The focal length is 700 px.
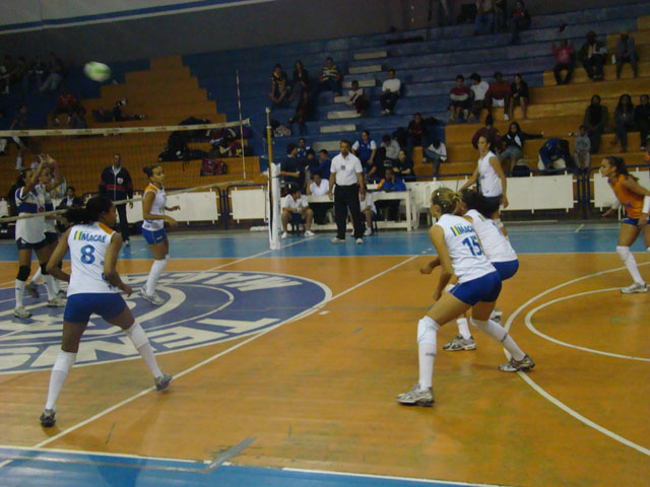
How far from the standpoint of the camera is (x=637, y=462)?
161 inches

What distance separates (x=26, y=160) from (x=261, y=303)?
1807 centimetres

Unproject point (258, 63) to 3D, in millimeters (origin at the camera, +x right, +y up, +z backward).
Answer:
(-2375, 6437, -25094)

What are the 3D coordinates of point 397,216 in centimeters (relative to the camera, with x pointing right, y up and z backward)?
(185, 69, -1794)

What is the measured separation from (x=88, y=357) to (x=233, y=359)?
5.18 feet

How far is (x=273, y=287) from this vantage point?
1057 centimetres

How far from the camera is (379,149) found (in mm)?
18922

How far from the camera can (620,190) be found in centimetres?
866

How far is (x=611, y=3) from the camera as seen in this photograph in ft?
73.1

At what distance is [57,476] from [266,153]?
60.6ft

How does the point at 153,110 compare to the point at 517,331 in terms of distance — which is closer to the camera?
the point at 517,331

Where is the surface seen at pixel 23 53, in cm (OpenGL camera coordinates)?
(-1216, 769, -2839)

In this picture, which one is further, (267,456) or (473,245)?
(473,245)

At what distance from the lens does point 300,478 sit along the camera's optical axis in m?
4.16

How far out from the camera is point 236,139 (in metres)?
22.2

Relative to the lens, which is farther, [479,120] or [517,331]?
[479,120]

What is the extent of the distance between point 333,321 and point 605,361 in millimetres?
3139

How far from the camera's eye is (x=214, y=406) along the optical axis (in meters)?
5.50

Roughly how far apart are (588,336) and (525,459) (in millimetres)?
3120

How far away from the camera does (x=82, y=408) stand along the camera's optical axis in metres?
5.65

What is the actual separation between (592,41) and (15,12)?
20728mm

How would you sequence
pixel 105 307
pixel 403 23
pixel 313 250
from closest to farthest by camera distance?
pixel 105 307
pixel 313 250
pixel 403 23

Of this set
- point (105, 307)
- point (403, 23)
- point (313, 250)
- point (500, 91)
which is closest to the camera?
point (105, 307)
